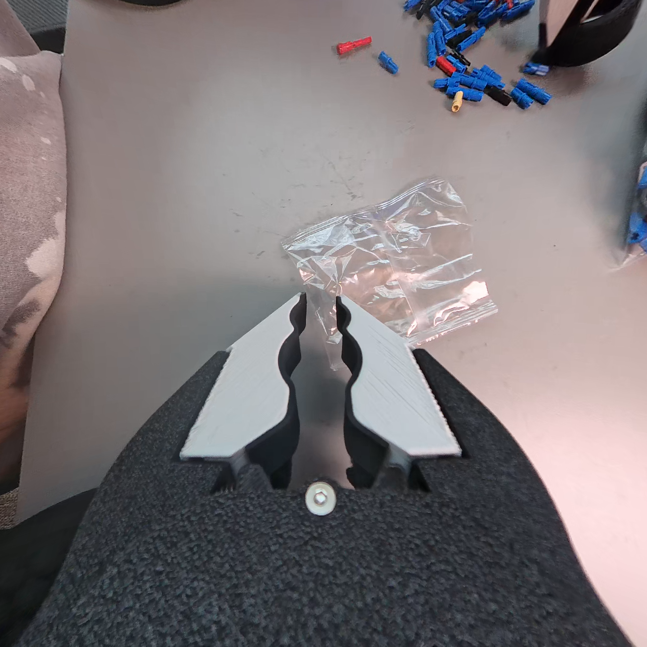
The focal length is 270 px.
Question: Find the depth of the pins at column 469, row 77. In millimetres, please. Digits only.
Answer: 183

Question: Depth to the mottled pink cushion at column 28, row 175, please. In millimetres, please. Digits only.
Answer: 148

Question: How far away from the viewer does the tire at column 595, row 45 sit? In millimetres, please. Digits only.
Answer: 168

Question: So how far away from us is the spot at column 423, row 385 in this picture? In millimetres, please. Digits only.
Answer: 82

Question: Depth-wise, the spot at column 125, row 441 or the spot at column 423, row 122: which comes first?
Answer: spot at column 125, row 441

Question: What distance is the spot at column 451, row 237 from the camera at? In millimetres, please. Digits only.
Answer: 169

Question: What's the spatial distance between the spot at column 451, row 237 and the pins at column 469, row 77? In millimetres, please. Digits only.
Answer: 115

